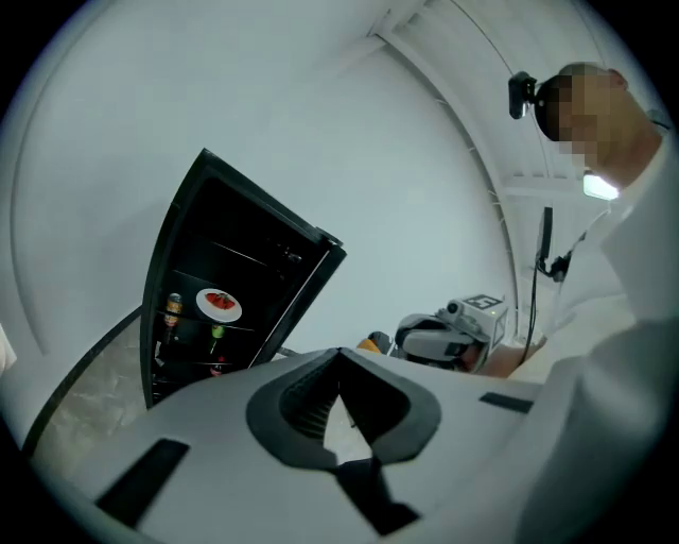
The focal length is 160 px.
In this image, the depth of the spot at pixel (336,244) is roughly 42.7 centimeters.
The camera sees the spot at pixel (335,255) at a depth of 43.5 centimeters.
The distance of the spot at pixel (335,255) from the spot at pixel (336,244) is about 2.9 centimeters.
